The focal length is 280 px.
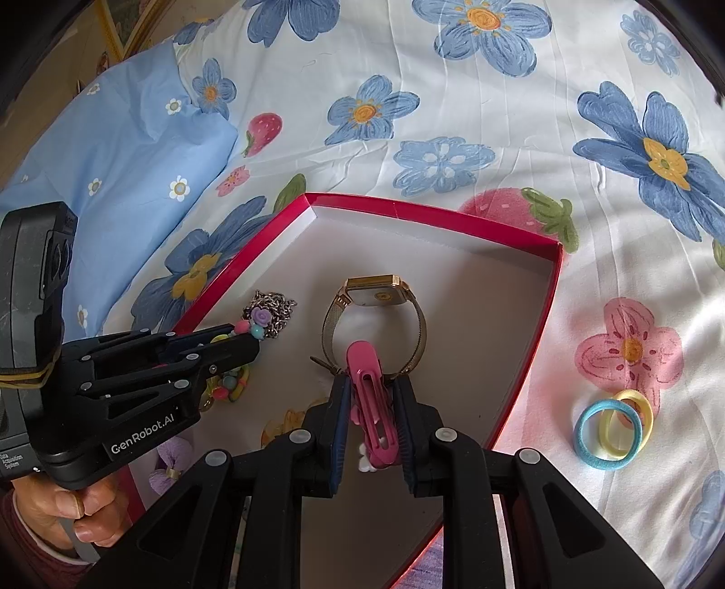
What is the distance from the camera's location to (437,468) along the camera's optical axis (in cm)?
7.0

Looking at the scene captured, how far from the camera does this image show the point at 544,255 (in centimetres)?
13.2

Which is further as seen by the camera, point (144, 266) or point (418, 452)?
point (144, 266)

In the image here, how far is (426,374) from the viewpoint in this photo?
0.132m

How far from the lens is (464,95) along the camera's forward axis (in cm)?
26.7

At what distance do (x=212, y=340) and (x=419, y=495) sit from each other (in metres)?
0.148

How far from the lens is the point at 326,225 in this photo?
0.232 meters

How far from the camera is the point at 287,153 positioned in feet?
1.278

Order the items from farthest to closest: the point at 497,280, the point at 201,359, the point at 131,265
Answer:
the point at 131,265, the point at 497,280, the point at 201,359

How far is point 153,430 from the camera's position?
0.075m

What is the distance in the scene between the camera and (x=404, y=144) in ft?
0.943

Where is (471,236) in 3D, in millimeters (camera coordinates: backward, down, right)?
(-163, -47, 65)

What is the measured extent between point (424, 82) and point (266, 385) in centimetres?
40.0

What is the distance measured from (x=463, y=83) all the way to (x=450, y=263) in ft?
0.955

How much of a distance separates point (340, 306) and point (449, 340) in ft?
0.213

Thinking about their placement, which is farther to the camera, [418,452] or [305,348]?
[305,348]

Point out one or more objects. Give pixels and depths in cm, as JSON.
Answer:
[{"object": "pink hair clip", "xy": [371, 403], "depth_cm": 11.7}, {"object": "gold watch", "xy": [378, 290], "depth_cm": 14.9}]

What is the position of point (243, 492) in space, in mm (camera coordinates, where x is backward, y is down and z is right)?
(-62, 52, -36)
